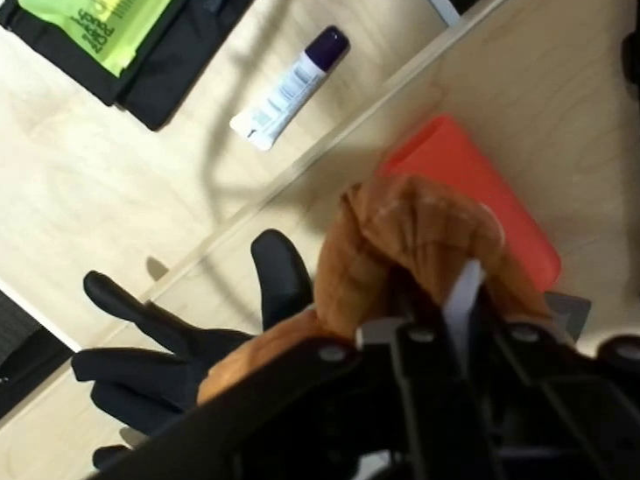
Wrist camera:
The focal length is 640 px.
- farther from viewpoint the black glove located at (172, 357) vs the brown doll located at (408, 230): black glove
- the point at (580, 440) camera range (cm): 9
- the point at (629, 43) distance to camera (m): 0.29
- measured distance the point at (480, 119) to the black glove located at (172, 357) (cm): 21
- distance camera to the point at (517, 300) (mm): 147
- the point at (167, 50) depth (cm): 37
